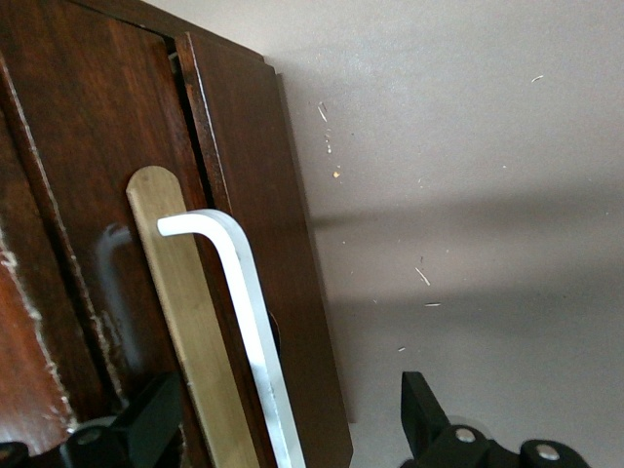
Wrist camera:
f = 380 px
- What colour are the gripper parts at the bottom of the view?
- The gripper parts are black.
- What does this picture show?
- It shows a close view of worn wooden furniture with a metal handle on a backing plate, beside a plain scuffed surface, with dark gripper parts at the bottom edge.
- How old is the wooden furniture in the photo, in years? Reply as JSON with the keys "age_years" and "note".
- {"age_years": null, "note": "The age can't be told from the photo."}
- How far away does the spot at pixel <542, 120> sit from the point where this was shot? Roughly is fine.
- Roughly 9 inches
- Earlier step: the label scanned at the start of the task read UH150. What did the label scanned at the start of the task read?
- The label read UH150.
